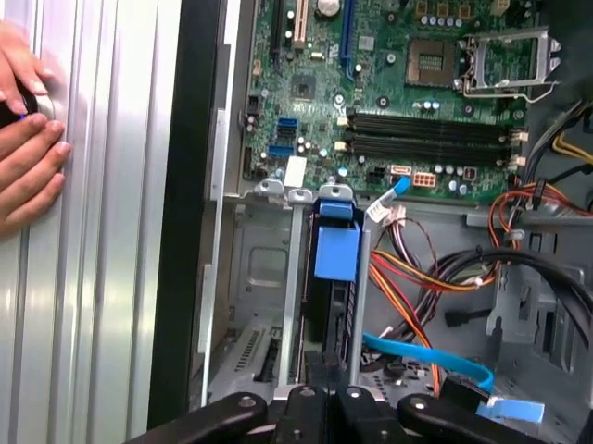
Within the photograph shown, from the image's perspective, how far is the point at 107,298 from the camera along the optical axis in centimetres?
35.6

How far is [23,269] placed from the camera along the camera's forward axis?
0.356m

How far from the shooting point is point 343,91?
1.071ft

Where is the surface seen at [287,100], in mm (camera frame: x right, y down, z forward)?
(-8, -113, 328)

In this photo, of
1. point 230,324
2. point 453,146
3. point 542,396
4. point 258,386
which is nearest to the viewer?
point 258,386

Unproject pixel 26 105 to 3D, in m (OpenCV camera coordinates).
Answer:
(-0.245, -0.110, 0.329)

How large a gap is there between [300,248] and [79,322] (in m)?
0.282

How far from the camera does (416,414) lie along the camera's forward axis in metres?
0.102

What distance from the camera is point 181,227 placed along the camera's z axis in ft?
0.576

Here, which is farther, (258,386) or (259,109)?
(259,109)

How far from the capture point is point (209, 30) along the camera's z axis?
0.566ft

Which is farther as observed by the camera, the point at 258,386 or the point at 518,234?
the point at 518,234

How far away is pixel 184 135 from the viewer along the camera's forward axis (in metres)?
0.174

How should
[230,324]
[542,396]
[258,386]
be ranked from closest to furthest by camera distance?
1. [258,386]
2. [542,396]
3. [230,324]

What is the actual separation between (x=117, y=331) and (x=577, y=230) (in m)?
0.395

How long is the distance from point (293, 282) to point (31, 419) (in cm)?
34.6

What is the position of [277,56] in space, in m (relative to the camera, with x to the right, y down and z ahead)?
(-0.017, -0.152, 0.326)

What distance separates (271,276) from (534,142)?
0.887 ft

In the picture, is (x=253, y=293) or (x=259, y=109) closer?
(x=259, y=109)

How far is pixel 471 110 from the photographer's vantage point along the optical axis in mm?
323

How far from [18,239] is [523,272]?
45.5cm

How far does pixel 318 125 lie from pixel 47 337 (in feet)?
1.091

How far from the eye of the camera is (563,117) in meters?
0.310
